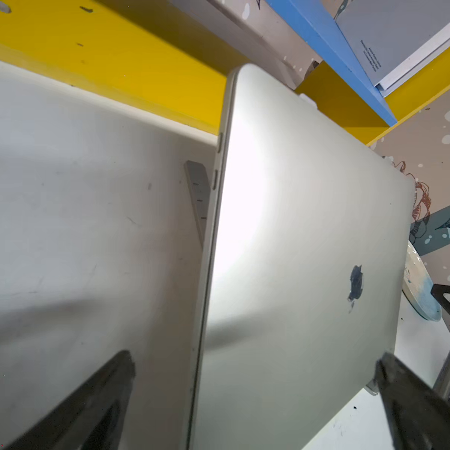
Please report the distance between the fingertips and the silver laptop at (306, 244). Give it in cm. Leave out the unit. 7.4
